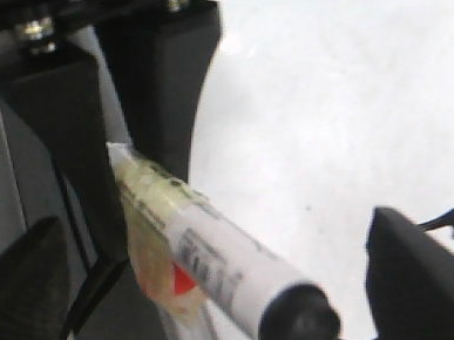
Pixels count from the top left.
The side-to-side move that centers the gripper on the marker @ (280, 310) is 1 cm right.
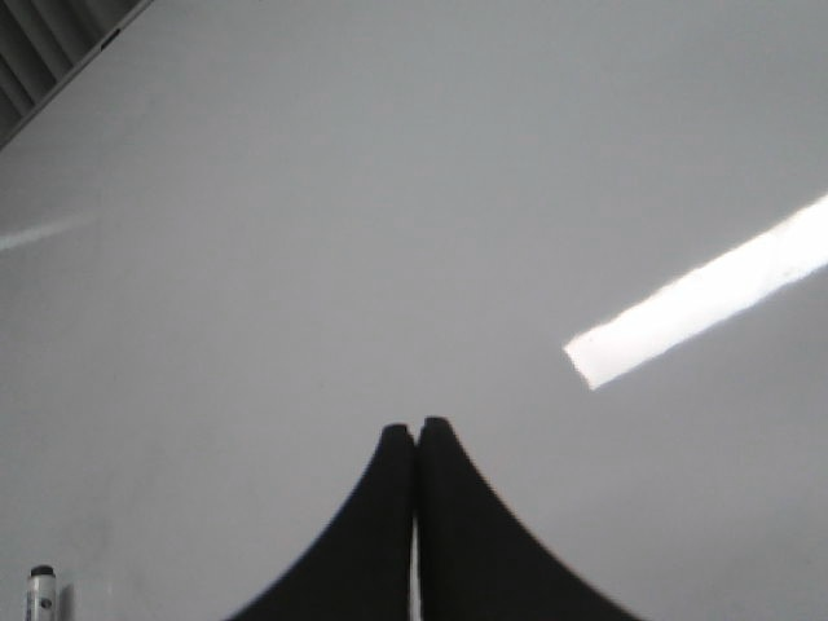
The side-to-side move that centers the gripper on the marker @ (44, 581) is 22 cm left.
